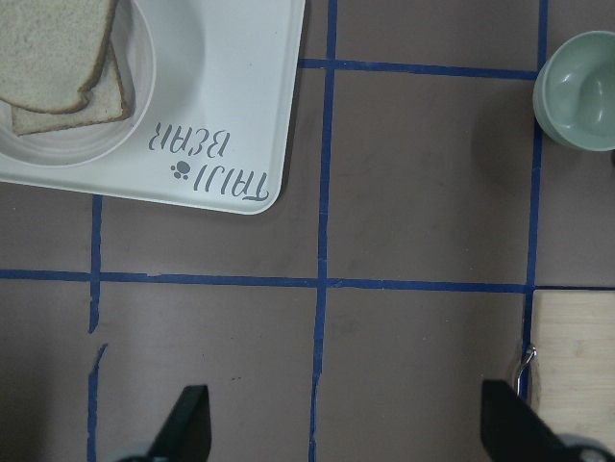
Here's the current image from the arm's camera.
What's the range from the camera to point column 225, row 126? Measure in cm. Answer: ~47.6 cm
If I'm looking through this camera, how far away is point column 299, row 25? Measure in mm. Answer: ~473 mm
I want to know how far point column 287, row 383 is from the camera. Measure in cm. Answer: ~49.1 cm
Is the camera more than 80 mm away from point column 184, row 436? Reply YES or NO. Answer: YES
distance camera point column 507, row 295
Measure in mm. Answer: ~498 mm
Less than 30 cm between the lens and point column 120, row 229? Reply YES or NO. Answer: NO
